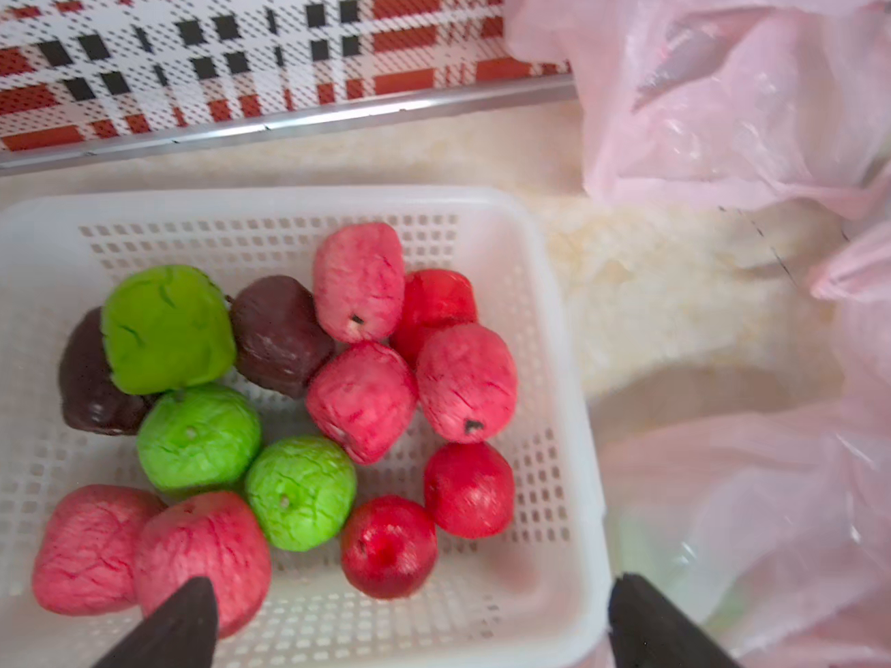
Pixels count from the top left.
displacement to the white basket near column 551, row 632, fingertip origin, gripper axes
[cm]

7.0 centimetres right, then 13.2 centimetres down, then 7.8 centimetres forward

